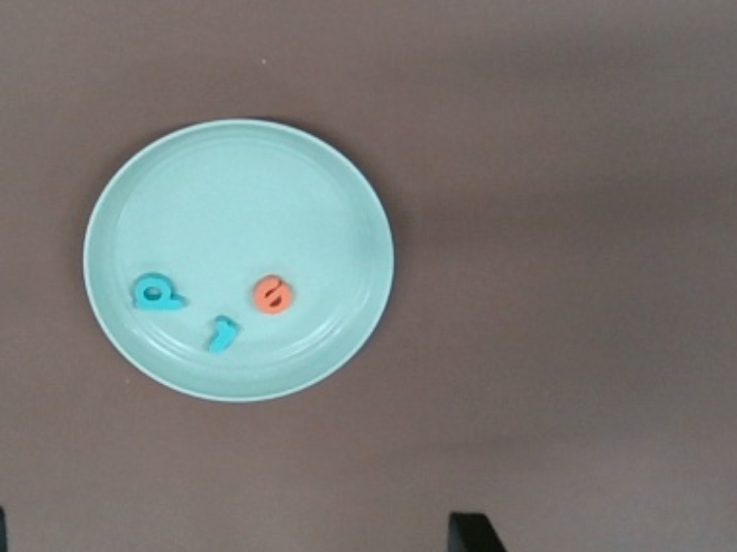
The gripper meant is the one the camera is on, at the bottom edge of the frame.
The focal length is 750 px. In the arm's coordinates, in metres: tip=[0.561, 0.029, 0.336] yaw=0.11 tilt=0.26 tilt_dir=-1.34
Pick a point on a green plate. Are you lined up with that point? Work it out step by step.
Green plate: at (239, 206)
Where the gripper would land: (243, 156)
Offset right in the image ≈ -0.003 m
Offset up in the image ≈ -0.034 m
Image right, in the arm's axes = (cos(yaw), sin(yaw)) = (cos(0.11), sin(0.11)) = (0.994, 0.110)
Image up, in the arm's axes = (-sin(yaw), cos(yaw)) = (-0.110, 0.994)
Move = offset right * image right + offset up * image up = -0.003 * (0.994, 0.110) + (-0.034) * (-0.110, 0.994) = (0.001, -0.034) m
Target = tip + move = (0.561, 0.029) + (0.001, -0.034) = (0.562, -0.005) m
Distance to move = sqrt(0.001^2 + (-0.034)^2) = 0.034 m
Lined up (within 0.02 m)? 0.034 >= 0.02, so no
